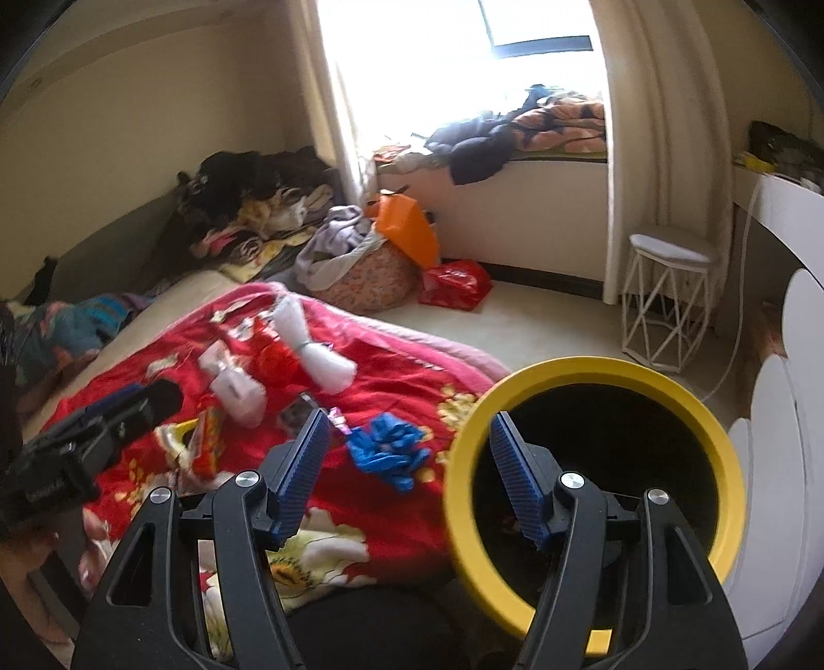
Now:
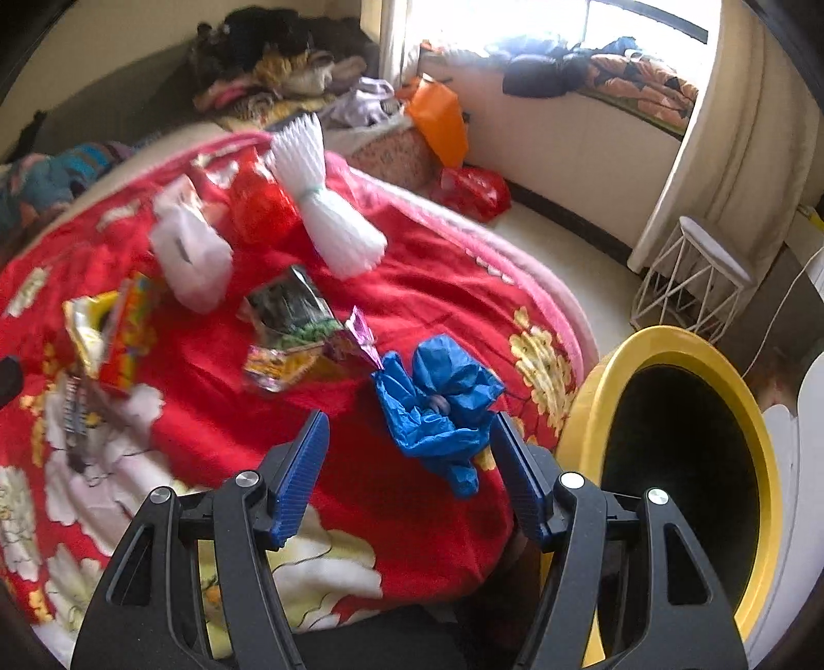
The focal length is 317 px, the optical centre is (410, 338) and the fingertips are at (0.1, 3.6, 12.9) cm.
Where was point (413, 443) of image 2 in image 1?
[365, 464]
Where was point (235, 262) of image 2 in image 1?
[267, 395]
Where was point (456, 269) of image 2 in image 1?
[402, 371]
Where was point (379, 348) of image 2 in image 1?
[350, 425]
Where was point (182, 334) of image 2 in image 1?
[242, 440]
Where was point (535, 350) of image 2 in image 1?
[458, 408]
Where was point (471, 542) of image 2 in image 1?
[424, 525]
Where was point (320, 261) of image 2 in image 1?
[318, 386]
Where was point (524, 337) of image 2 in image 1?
[448, 402]
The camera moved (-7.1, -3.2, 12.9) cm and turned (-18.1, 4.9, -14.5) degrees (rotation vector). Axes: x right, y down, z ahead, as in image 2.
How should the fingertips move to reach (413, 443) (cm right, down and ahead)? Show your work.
Same point in image 1: (365, 464)
Lens distortion: too large to triangulate
Depth by eye ≈ 12.4 cm
Right of the camera ≈ 0.1 cm
Down from the camera ≈ 4.3 cm
From the fingertips = (right, down, depth) - fingertips = (0.1, 4.3, 12.4) - (0.1, 3.6, 12.9) = (0.0, 0.7, -0.5) cm
Is that point where the fingertips would close? yes
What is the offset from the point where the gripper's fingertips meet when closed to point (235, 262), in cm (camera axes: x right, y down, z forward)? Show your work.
Same point in image 1: (267, 395)
Lens distortion: too large to triangulate
Depth by eye ≈ 21.8 cm
Right of the camera ≈ -13.8 cm
Down from the camera ≈ -6.0 cm
From the fingertips = (right, down, depth) - fingertips = (-13.8, -6.0, 21.8) - (0.1, 3.6, 12.9) = (-13.9, -9.6, 8.9) cm
Is that point where the fingertips would close? no
